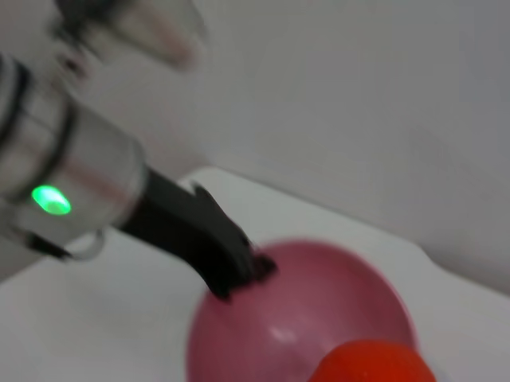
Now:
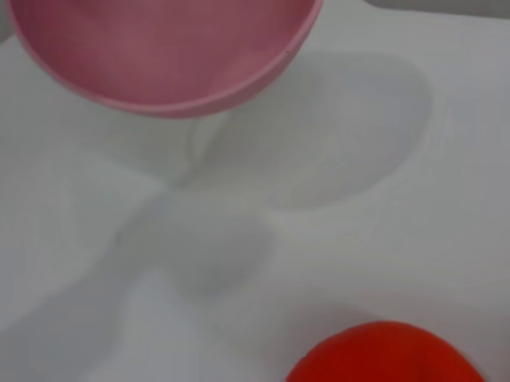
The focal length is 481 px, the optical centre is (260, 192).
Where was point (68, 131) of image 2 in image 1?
[170, 310]
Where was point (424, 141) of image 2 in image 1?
out of view
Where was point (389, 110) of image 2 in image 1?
[438, 364]
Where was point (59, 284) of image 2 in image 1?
out of view
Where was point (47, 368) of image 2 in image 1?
out of view
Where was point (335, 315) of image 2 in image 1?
out of view
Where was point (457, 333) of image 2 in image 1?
out of view
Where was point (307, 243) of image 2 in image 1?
out of view
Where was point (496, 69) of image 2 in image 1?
out of view
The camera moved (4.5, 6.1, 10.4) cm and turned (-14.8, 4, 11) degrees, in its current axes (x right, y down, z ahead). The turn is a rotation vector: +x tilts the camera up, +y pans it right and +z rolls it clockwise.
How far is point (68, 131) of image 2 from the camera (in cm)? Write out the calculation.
Same point in image 1: (170, 310)
Lens distortion: small
Corrected for the turn = (170, 310) rotated by (14.8, -4, -11) degrees = (150, 203)
Disparity in x = 150 − 68 = 82 px
Pixels from centre = 150 − 260 = -110 px
Depth = (focal length × move right − pixels from centre × move ahead) / disparity = (481 × 4.5 − (-110) × 10.4) / 82 = (2164.5 − (-1144)) / 82 = 3308.5 / 82 = 40.3 cm
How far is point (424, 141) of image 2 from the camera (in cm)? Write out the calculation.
Same point in image 1: out of view, so can't triangulate
Depth ≈ 29.5 cm
